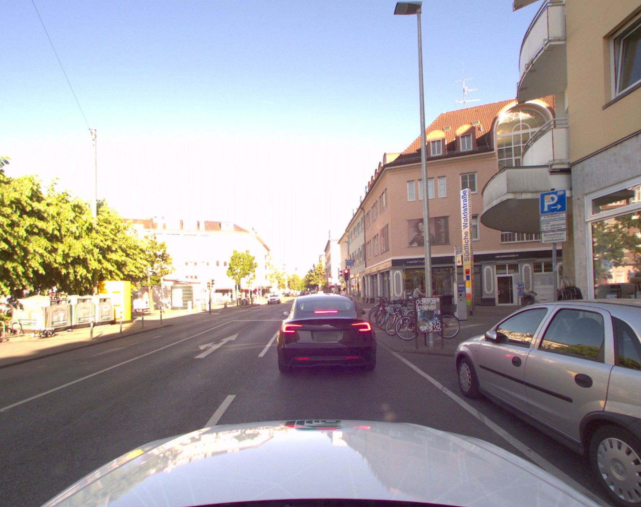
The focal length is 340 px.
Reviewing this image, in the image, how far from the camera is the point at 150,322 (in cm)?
2014

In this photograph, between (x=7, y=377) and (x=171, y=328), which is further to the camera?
(x=171, y=328)

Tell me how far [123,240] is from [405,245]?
777 inches

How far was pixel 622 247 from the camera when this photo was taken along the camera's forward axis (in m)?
8.61

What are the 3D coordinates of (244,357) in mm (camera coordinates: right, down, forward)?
(-1787, 2421, 7798)

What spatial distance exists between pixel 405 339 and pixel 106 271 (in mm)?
17607

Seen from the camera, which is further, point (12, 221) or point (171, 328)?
point (171, 328)

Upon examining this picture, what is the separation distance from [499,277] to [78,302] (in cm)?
2973

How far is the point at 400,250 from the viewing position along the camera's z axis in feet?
90.4

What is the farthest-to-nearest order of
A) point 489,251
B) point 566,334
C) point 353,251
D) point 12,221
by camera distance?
point 353,251 → point 489,251 → point 12,221 → point 566,334

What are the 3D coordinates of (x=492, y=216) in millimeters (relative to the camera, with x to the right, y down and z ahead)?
(5468, -1125, 11394)

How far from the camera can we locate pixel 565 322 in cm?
313

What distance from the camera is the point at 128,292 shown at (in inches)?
776

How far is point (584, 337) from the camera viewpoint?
9.67 feet

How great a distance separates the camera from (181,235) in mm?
79114

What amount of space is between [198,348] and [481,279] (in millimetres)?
22398

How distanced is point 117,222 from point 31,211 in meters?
5.36

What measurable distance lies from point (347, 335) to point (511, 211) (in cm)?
771

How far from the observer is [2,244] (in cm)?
1249

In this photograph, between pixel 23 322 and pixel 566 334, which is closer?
pixel 566 334

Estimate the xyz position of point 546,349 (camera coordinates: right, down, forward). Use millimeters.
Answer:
(2089, 885, 3198)

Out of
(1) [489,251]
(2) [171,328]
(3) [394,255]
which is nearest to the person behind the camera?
(2) [171,328]

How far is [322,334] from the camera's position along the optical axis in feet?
19.0
